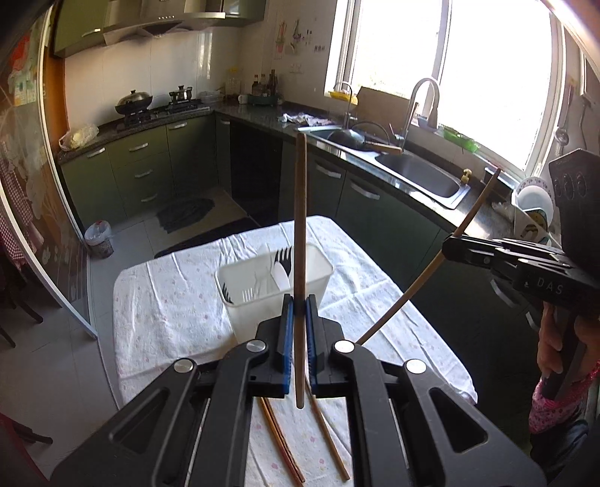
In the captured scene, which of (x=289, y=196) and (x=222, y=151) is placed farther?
(x=222, y=151)

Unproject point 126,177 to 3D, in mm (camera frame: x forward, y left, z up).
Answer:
(1290, 1256, 498)

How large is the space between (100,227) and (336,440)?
186.0 cm

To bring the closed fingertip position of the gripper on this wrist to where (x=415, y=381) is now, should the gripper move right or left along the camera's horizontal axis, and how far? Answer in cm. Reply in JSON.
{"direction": "right", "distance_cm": 3.8}

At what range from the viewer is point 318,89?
4.449 ft

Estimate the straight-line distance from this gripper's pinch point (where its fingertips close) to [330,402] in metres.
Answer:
0.267

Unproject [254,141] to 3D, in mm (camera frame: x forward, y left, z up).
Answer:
(1212, 252, 598)

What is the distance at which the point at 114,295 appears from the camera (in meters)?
0.370

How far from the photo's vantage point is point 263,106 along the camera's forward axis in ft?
4.999

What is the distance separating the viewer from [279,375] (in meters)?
0.069

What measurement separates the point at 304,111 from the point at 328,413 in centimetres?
167.0

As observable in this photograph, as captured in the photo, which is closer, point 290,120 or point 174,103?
point 290,120

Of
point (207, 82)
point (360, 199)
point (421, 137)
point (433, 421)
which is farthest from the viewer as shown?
point (207, 82)

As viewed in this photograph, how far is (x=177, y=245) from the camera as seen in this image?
1.454 meters

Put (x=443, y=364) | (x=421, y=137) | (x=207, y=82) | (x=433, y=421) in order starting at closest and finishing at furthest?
(x=433, y=421) < (x=443, y=364) < (x=421, y=137) < (x=207, y=82)

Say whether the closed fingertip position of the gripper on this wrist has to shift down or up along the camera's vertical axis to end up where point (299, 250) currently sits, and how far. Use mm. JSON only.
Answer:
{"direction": "up", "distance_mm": 32}

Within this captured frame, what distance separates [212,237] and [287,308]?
1556 mm

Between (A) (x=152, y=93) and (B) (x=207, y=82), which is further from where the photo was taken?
(B) (x=207, y=82)

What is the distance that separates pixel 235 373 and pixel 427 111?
1.410 meters

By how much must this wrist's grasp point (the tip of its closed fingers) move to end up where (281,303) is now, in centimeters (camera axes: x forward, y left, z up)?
(14.5, 2.0, -3.6)

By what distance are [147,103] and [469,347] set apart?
2363mm

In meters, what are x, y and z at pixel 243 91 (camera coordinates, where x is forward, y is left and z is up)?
(1.817, 0.527, 1.474)

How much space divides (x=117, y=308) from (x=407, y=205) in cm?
82.2

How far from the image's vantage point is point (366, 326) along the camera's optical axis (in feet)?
1.320

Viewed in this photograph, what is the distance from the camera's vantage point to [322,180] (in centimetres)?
93.0

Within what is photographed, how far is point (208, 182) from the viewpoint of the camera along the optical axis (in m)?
1.836

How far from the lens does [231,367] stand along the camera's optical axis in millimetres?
66
